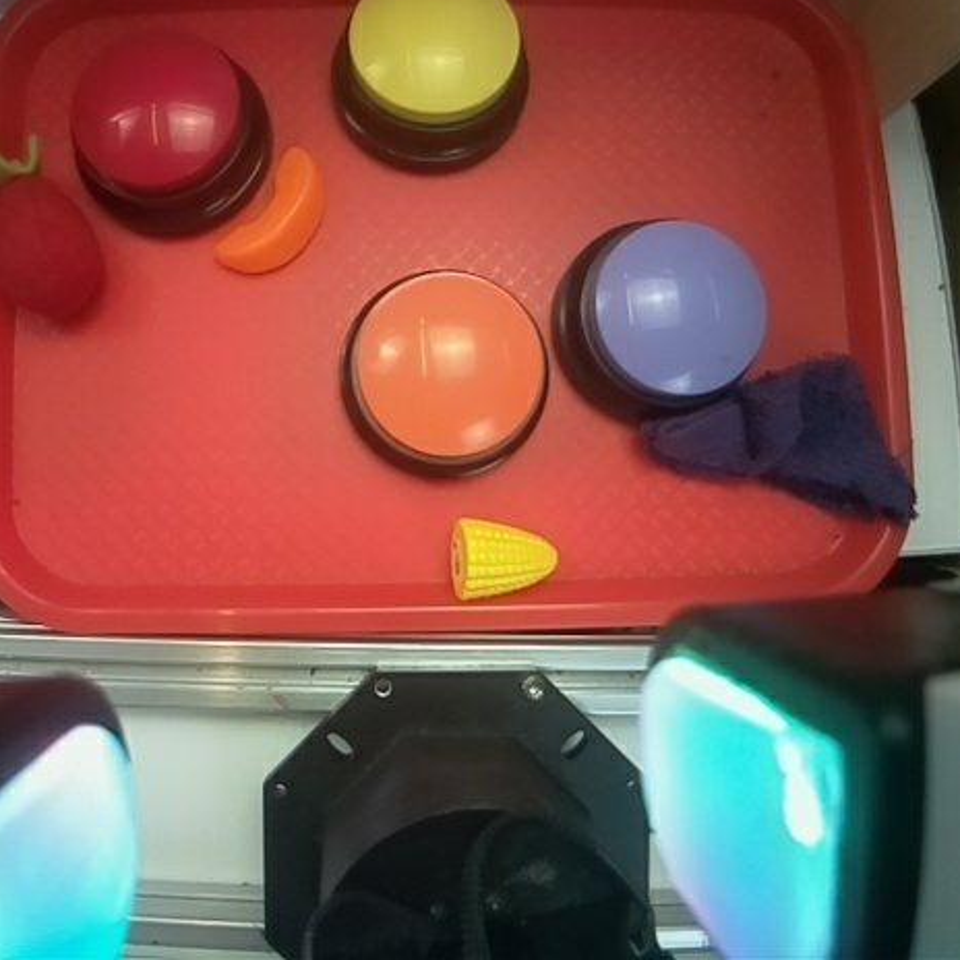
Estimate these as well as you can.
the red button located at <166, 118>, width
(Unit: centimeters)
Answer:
Approximately 7.3 cm
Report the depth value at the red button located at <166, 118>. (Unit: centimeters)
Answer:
Approximately 26.3 cm
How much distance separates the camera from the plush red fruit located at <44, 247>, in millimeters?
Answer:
Approximately 258 mm
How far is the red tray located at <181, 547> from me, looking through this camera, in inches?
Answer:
Approximately 11.3 in
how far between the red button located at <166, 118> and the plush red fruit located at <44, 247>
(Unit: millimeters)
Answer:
Approximately 70 mm
